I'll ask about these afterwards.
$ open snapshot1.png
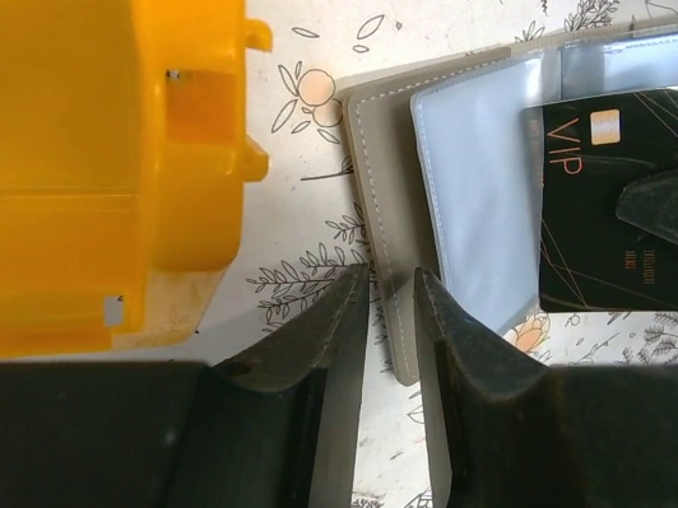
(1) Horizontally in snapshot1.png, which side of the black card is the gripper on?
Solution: Left
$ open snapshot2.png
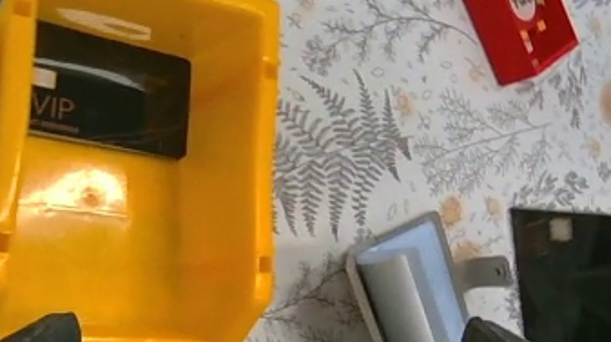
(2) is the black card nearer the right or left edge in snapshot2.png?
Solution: Left
